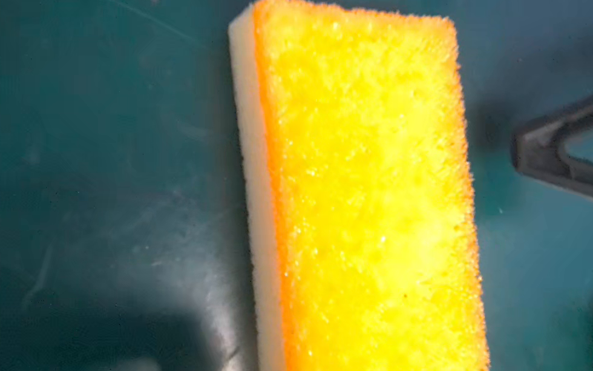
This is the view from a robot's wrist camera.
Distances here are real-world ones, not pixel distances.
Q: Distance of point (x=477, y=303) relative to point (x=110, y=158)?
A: 11.7 cm
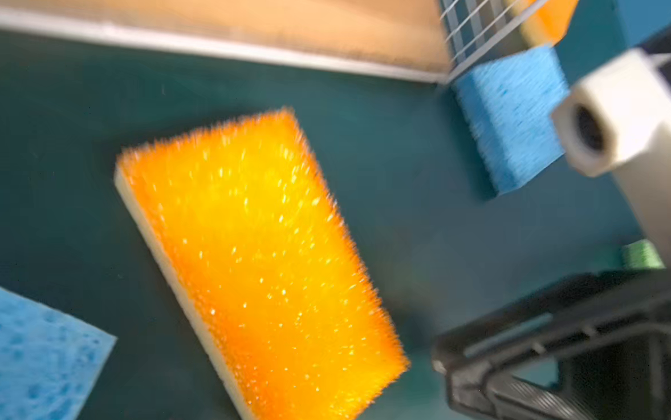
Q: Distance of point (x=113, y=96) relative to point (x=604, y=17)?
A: 54.2 cm
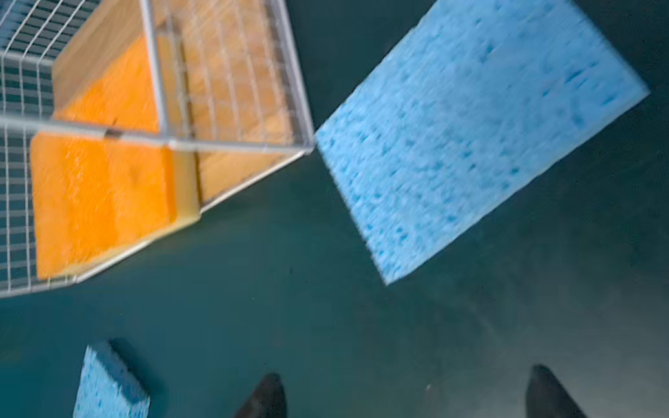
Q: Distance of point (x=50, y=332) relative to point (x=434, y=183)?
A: 44.8 cm
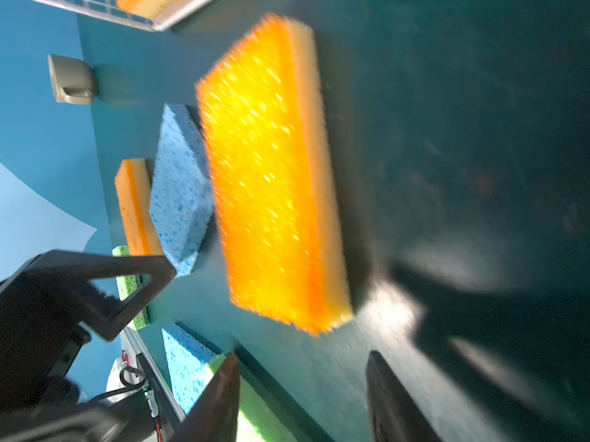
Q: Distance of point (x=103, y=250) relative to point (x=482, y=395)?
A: 72.5 cm
